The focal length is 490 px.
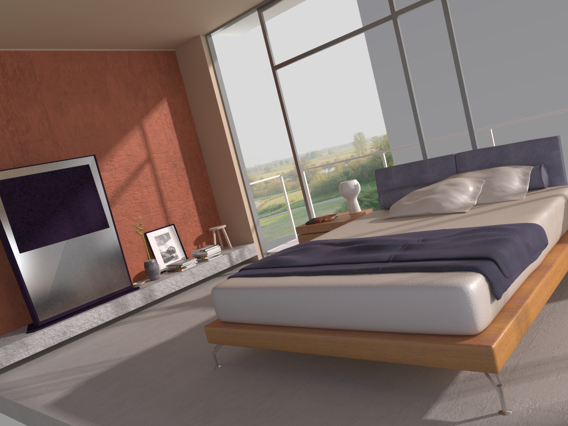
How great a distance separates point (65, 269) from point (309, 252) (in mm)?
2867

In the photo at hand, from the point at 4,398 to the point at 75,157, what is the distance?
279 cm

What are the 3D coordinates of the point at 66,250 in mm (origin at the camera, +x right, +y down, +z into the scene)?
(-2240, 386, 5073)

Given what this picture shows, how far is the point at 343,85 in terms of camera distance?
24.1 metres

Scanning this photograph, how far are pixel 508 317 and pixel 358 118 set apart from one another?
22.8 metres

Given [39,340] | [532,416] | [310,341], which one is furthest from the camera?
[39,340]

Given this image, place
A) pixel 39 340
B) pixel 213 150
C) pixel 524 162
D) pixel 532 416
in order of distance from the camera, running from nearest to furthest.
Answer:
pixel 532 416 < pixel 524 162 < pixel 39 340 < pixel 213 150

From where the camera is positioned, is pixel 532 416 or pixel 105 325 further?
pixel 105 325

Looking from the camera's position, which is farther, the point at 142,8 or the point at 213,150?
the point at 213,150

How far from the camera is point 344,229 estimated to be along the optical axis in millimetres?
4243

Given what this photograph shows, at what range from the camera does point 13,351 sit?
177 inches

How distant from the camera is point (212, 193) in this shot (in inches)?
281

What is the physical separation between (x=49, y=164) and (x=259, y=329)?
10.9ft

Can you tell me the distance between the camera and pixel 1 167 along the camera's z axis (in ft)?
16.8

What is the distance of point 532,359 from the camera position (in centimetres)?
248

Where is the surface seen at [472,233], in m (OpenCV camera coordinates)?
(1.09, 0.12, 2.83)

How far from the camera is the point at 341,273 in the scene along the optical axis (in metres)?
2.78

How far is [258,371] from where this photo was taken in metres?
3.16

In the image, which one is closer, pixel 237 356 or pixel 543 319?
pixel 543 319

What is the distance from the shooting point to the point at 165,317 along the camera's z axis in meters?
5.12

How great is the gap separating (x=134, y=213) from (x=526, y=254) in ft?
15.7

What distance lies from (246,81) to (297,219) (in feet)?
23.1

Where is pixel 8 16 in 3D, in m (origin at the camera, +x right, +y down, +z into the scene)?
(-2.52, -1.80, 4.50)
